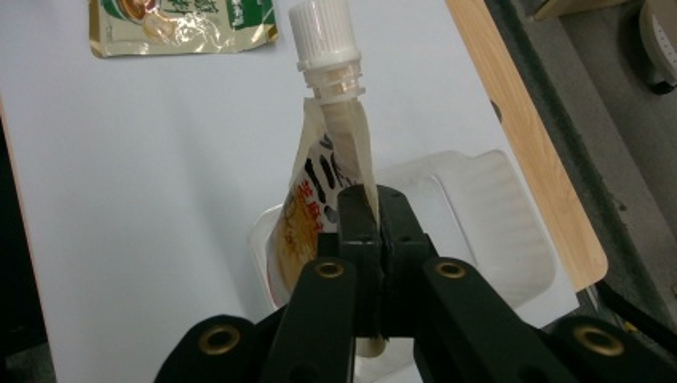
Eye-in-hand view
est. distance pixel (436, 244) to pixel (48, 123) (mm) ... 384
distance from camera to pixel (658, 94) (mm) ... 1445
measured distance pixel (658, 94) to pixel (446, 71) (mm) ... 1599
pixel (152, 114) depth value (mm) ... 330
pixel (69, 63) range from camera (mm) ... 323
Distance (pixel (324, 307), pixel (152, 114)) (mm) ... 334
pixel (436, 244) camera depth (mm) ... 366
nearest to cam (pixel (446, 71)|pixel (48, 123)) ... pixel (48, 123)
